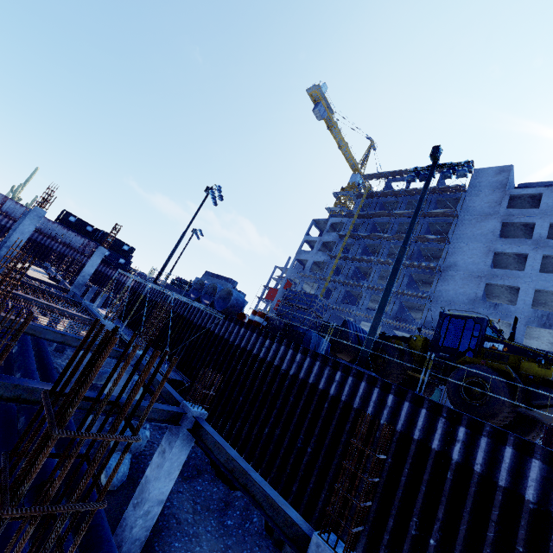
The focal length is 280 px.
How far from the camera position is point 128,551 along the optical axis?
716 centimetres

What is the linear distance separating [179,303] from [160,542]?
1377 cm

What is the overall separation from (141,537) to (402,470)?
740 cm

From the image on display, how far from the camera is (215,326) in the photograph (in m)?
16.3

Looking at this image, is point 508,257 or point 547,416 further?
point 508,257

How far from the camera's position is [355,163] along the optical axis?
66.4 m

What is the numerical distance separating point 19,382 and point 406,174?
49.1m

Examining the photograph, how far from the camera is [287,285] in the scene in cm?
7944

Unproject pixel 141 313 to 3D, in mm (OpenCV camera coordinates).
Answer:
(-11241, 3053, 22984)

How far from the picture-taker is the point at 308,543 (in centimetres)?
500

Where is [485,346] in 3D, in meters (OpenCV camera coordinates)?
(8.30, 2.80, 11.00)

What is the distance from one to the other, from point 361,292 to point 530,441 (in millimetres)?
32633

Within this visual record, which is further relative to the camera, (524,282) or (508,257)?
(508,257)

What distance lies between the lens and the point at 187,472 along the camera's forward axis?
11.3 m

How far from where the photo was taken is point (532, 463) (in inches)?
261

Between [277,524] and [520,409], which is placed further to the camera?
[520,409]

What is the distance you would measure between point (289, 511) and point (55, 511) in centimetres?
529

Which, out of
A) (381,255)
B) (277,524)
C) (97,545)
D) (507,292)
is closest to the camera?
(277,524)

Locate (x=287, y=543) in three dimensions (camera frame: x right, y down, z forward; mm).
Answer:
(198, 4881, 5062)

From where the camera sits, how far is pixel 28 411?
27.2ft

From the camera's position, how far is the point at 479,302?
29.8 meters

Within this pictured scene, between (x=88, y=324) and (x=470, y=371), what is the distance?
660 inches

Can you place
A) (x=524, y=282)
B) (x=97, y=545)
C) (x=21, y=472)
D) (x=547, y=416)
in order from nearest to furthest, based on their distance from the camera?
(x=21, y=472) < (x=97, y=545) < (x=547, y=416) < (x=524, y=282)
